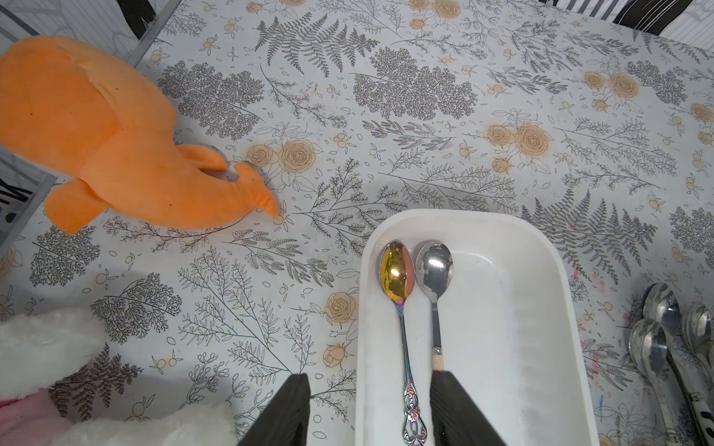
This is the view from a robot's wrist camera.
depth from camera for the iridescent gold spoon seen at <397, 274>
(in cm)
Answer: 24.8
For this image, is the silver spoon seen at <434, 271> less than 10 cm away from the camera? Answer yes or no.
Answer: no
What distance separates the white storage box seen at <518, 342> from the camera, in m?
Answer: 0.250
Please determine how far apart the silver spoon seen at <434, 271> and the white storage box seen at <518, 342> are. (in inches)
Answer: 4.1
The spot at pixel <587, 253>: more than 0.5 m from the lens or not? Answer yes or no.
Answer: no
